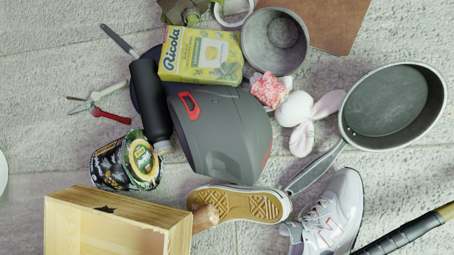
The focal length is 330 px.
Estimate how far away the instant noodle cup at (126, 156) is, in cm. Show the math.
Endpoints: (89, 162), (162, 163)
Actual size ≈ 16.0 cm
Size in the image = √((162 - 89)² + (163 - 162)²) = 73 px
Distance from the camera = focal length · actual size / size in the image = 330 · 16.0 / 73 = 72.3 cm
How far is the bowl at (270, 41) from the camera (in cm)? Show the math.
Endpoints: (276, 6), (276, 76)
Actual size ≈ 14.5 cm
Size in the image = 76 - 6 = 70 px
Distance from the camera = focal length · actual size / size in the image = 330 · 14.5 / 70 = 68.4 cm
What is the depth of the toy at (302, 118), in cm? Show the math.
Endpoints: (249, 79), (341, 103)
Actual size ≈ 19.1 cm
Size in the image = √((341 - 249)² + (103 - 79)²) = 95 px
Distance from the camera = focal length · actual size / size in the image = 330 · 19.1 / 95 = 66.3 cm
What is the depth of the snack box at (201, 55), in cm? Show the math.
Endpoints: (161, 52), (244, 61)
Actual size ≈ 18.3 cm
Size in the image = √((244 - 161)² + (61 - 52)²) = 83 px
Distance from the camera = focal length · actual size / size in the image = 330 · 18.3 / 83 = 72.8 cm
